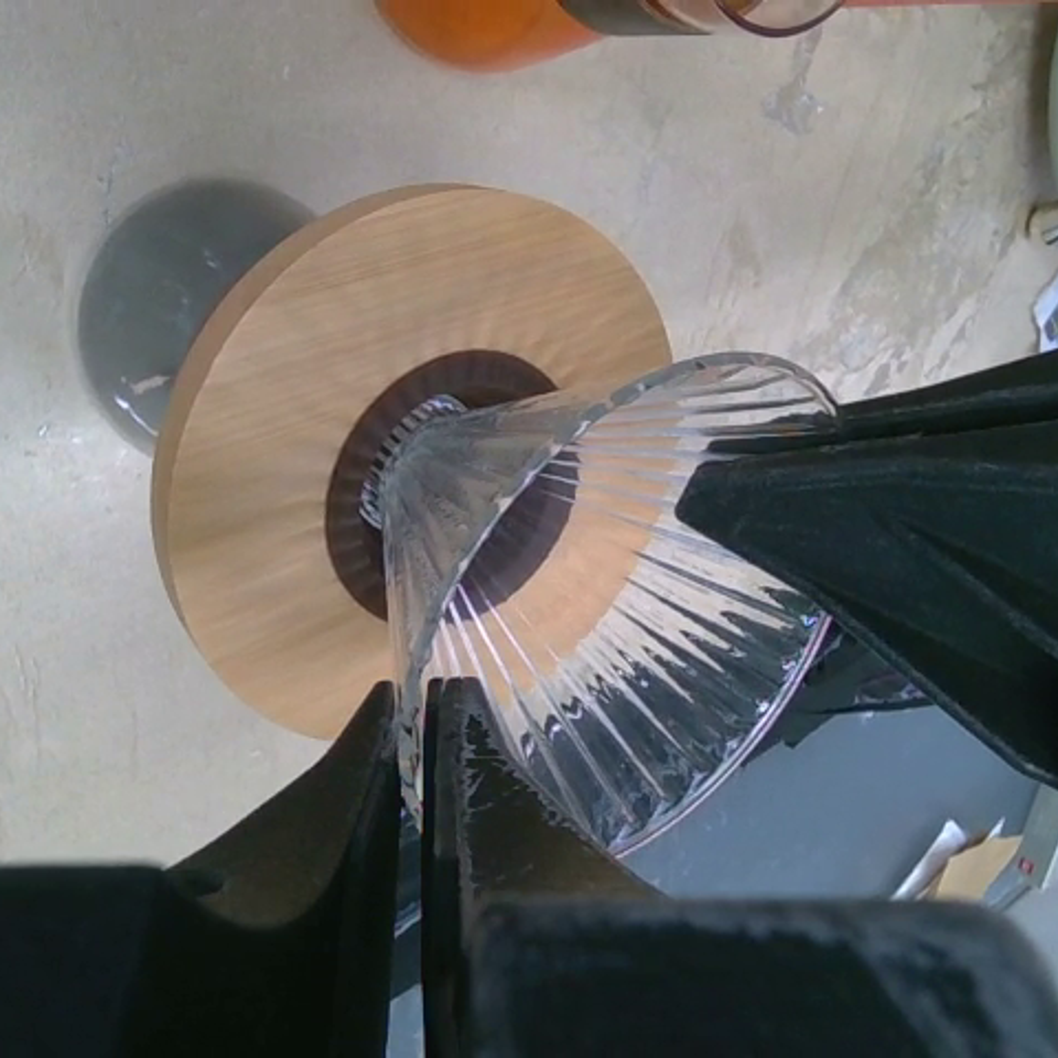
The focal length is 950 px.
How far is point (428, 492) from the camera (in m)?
0.17
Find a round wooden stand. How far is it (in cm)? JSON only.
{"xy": [433, 274], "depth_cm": 17.2}
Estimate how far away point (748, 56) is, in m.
0.37
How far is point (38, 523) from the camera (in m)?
0.29
